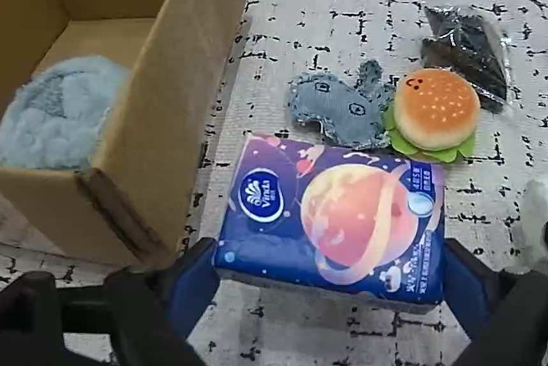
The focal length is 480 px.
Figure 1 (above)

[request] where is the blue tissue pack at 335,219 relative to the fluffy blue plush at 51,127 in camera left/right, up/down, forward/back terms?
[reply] right 12.3 cm, down 2.9 cm and back 4.1 cm
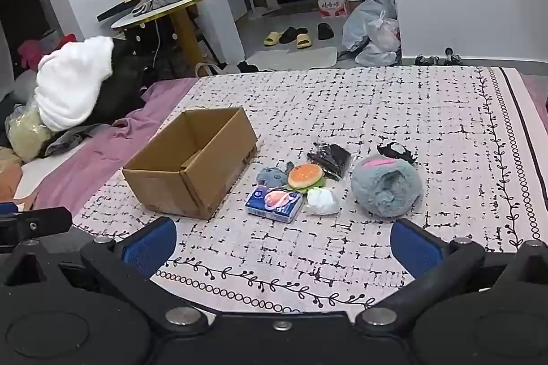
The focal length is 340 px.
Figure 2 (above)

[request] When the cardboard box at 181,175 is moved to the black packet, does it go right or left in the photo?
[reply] right
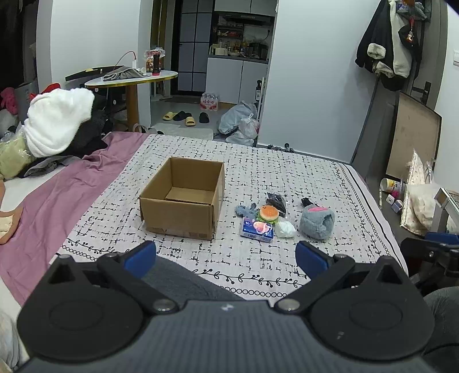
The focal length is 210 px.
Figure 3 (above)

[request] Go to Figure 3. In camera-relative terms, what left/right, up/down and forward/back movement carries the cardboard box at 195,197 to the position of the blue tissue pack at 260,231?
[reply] right 15.9 cm, down 7.0 cm and back 11.6 cm
